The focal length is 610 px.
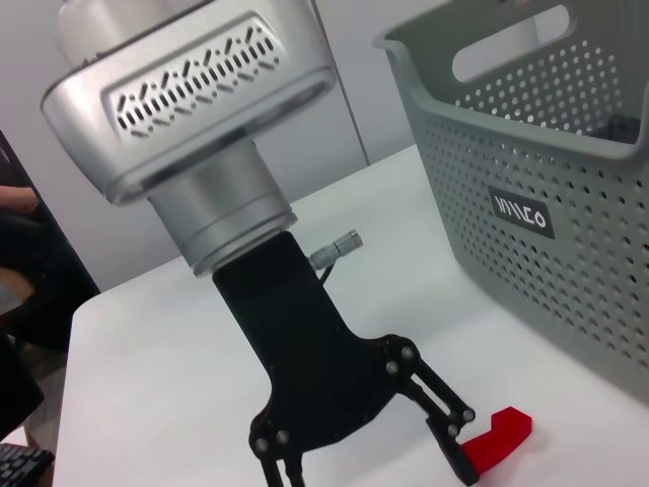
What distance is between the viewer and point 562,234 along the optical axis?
1.029ft

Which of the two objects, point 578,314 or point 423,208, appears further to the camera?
point 423,208

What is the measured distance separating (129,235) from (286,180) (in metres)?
0.213

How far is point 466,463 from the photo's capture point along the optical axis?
320 mm

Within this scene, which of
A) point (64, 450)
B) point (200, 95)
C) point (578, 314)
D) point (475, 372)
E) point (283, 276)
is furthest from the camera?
point (64, 450)

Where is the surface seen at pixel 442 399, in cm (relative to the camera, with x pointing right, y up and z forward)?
(5.7, -7.8, 31.5)

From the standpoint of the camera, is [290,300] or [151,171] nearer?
[151,171]

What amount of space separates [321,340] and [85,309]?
50.0 centimetres

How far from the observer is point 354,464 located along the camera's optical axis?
14.34 inches

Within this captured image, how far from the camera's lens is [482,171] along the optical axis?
36.2cm

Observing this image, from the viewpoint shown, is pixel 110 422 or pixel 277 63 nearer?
pixel 277 63

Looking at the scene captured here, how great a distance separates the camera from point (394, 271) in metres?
0.537

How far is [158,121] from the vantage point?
0.231m

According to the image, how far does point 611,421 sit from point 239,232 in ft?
0.720

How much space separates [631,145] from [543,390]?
0.571ft

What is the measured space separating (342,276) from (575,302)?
25.7 cm

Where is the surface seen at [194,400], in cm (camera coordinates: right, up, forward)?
(-10.6, -11.9, 47.8)

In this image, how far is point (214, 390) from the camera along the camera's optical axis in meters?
0.481

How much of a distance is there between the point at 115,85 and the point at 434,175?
271 mm

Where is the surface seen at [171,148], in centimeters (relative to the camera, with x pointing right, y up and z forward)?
(-6.0, 3.7, 23.3)

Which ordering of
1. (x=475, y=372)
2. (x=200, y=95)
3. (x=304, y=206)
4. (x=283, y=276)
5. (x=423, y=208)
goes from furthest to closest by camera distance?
(x=304, y=206), (x=423, y=208), (x=475, y=372), (x=283, y=276), (x=200, y=95)

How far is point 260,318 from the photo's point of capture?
283 mm

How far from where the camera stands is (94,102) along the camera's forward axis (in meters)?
0.227
